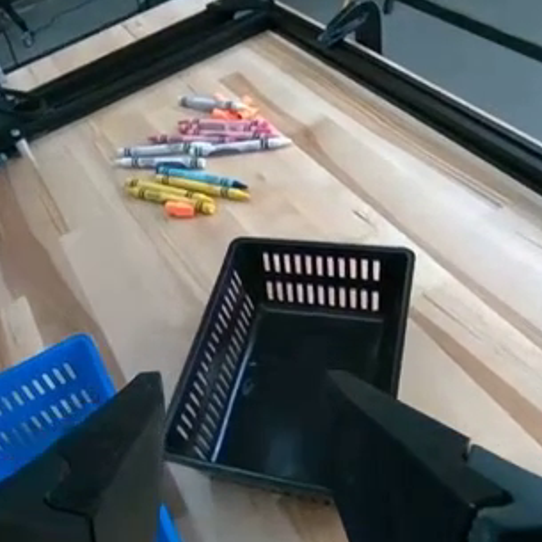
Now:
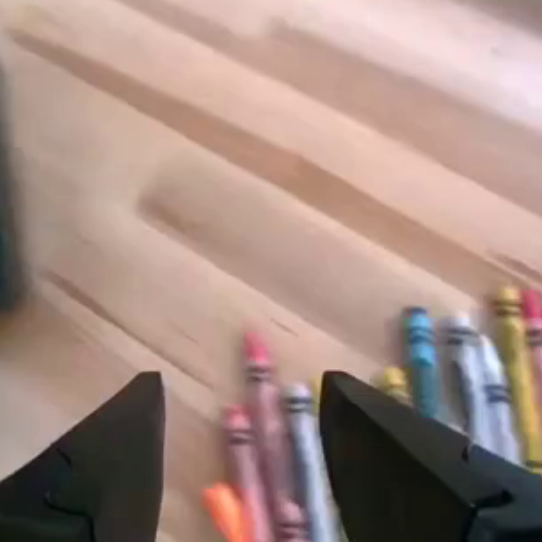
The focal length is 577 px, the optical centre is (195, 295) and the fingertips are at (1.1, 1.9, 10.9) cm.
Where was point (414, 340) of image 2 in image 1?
out of view
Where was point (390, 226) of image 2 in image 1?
out of view
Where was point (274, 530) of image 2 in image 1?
out of view
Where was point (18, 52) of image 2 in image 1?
[412, 326]
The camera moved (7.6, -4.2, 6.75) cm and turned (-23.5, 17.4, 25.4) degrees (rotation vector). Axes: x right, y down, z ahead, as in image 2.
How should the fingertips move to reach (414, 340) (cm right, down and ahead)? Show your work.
Match in image 1: out of view, so can't triangulate
Depth ~ 23.1 cm
Right of the camera = (x - centre x) * depth / focal length = (414 - 195) * 23.1 / 577 = 8.8 cm
Down from the camera = (y - centre y) * depth / focal length = (340 - 295) * 23.1 / 577 = 1.8 cm
From the fingertips = (right, down, depth) - fingertips = (8.8, 1.8, 23.1) - (1.1, 1.9, 10.9) = (7.7, -0.1, 12.2) cm
Between the fingers? no
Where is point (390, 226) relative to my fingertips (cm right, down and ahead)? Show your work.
Match in image 1: out of view, so can't triangulate
Depth ~ 24.5 cm
Right of the camera = (x - centre x) * depth / focal length = (390 - 195) * 24.5 / 577 = 8.3 cm
Down from the camera = (y - centre y) * depth / focal length = (226 - 295) * 24.5 / 577 = -2.9 cm
From the fingertips = (right, down, depth) - fingertips = (8.3, -2.9, 24.5) - (1.1, 1.9, 10.9) = (7.2, -4.8, 13.6) cm
Between the fingers? no
